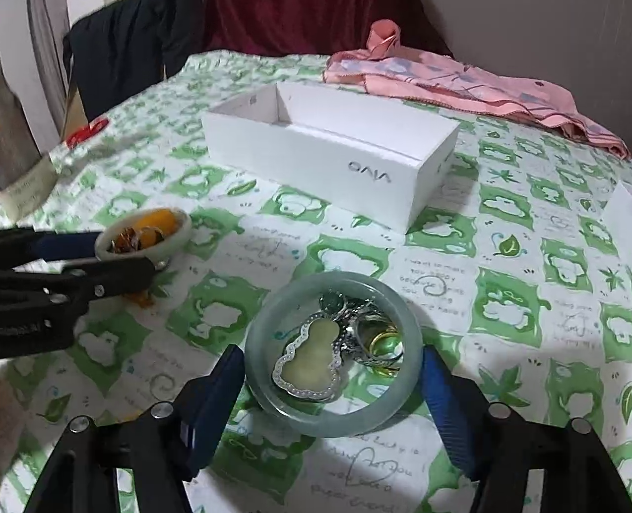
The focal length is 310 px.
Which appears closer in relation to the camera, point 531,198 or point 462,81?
point 531,198

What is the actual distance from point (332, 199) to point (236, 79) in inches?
15.74

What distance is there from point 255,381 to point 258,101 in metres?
0.252

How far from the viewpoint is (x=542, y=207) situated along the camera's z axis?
0.194m

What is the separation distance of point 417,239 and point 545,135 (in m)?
0.324

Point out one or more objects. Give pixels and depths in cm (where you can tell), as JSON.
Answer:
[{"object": "counter", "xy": [506, 306], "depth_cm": 13.7}, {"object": "pale green bangle", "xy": [333, 420]}, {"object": "pink cloth", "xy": [457, 83], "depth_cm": 37.3}, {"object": "gourd-shaped pendant", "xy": [313, 356], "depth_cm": 12.4}, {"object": "open white box", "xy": [333, 157], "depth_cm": 17.3}]

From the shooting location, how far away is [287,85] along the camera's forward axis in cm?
26.7

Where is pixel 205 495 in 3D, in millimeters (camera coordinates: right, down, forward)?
(-44, 91, 85)

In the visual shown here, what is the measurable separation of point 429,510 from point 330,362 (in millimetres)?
75

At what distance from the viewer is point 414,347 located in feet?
0.354

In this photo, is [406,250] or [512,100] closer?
[406,250]

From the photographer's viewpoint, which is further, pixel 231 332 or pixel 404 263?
pixel 404 263

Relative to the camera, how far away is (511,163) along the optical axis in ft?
0.790

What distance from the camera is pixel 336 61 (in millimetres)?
450

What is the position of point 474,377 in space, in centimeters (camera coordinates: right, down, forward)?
(7.0, 5.3, 11.3)

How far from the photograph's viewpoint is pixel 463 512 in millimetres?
75

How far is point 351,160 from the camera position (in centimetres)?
16.6

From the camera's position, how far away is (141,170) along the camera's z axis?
0.828 ft
